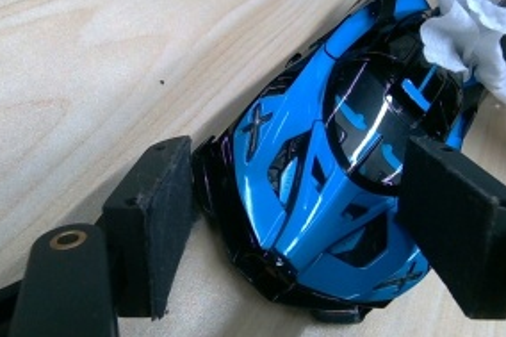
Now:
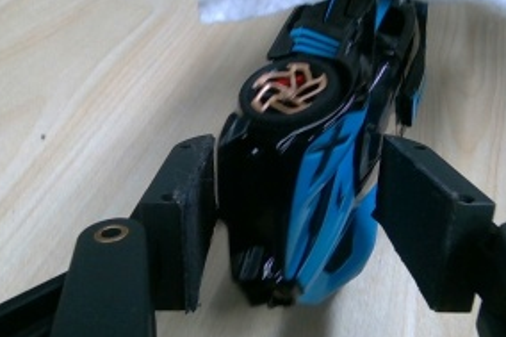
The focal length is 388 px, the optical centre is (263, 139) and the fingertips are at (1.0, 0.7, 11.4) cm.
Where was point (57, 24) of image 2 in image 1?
out of view
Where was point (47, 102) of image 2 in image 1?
[168, 43]
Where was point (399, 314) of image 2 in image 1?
out of view
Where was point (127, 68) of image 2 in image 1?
[249, 34]
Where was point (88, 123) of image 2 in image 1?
[207, 82]
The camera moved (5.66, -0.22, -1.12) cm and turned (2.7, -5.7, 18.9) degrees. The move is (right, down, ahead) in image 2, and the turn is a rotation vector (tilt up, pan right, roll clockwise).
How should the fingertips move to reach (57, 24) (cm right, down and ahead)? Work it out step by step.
Match in image 1: out of view, so can't triangulate
Depth ≈ 17.8 cm
Right of the camera = (x − centre x) × depth ÷ focal length = (57 − 263) × 17.8 ÷ 388 = -9.5 cm
Down from the camera = (y − centre y) × depth ÷ focal length = (24 − 139) × 17.8 ÷ 388 = -5.3 cm
Offset = (right, down, depth) − fingertips = (-9.5, -5.3, 17.8) − (1.0, 0.7, 11.4) = (-10.5, -6.0, 6.4) cm
Is that point where the fingertips would close? no
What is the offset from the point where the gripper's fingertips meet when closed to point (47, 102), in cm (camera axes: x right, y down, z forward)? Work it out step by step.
Match in image 1: (168, 43)
Lens distortion: small
With the camera's turn undone = (168, 43) rotated by (-2.7, 5.7, -18.9) degrees = (186, 92)
Parallax in x = 186 − 47 = 139 px
Pixels from centre = 186 − 263 = -77 px
Depth = (focal length × move right − pixels from centre × move ahead) ÷ parallax = (388 × 5.66 − (-77) × (-1.12)) ÷ 139 = (2196.08 − 86.24) ÷ 139 = 2109.84 ÷ 139 = 15.2 cm
Right of the camera = (x − centre x) × depth ÷ focal length = (47 − 263) × 15.2 ÷ 388 = -8.5 cm
Down from the camera = (y − centre y) × depth ÷ focal length = (102 − 139) × 15.2 ÷ 388 = -1.4 cm
Offset = (right, down, depth) − fingertips = (-8.5, -1.4, 15.2) − (1.0, 0.7, 11.4) = (-9.5, -2.1, 3.8) cm
Is that point where the fingertips would close? no
